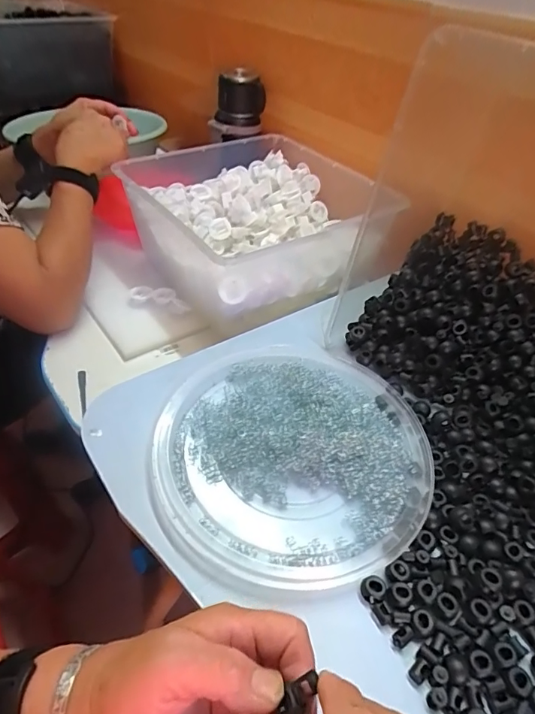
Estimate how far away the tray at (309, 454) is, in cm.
39.9
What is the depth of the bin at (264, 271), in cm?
67.4
